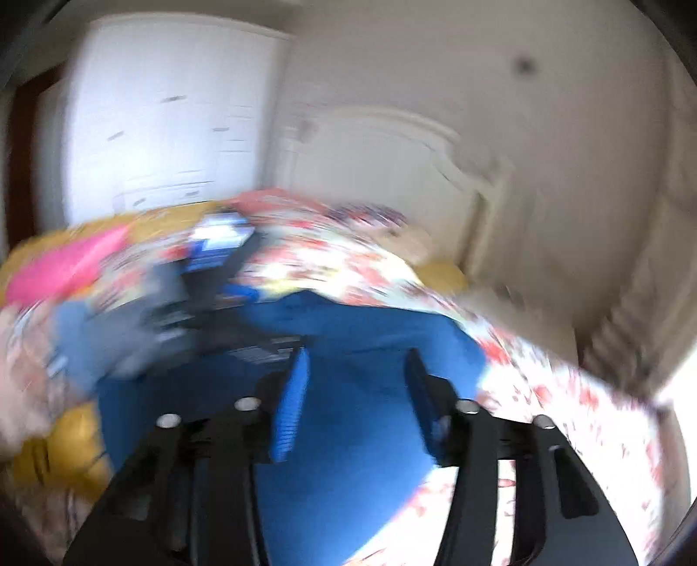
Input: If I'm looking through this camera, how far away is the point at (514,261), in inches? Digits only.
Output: 40.8
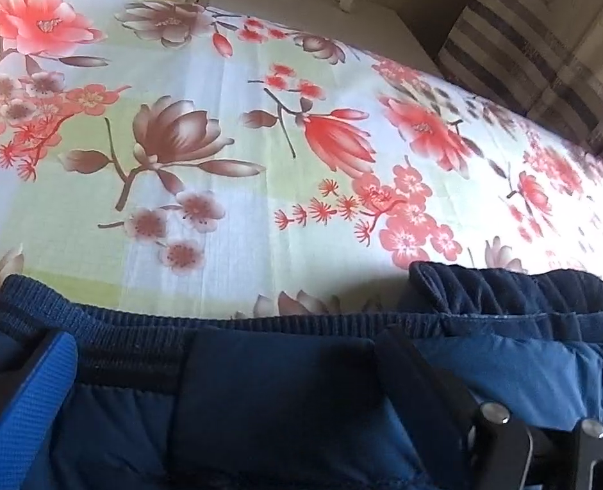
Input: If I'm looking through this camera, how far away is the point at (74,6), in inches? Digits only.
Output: 8.4
